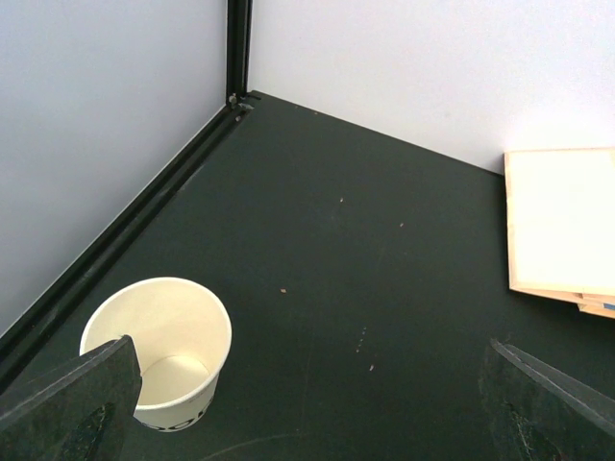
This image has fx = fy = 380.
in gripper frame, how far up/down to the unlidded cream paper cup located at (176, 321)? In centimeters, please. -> down by 11.1 centimeters
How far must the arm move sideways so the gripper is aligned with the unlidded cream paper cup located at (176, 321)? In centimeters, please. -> left by 10.3 centimeters
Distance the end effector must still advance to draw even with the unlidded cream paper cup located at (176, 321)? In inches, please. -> 6.1 inches
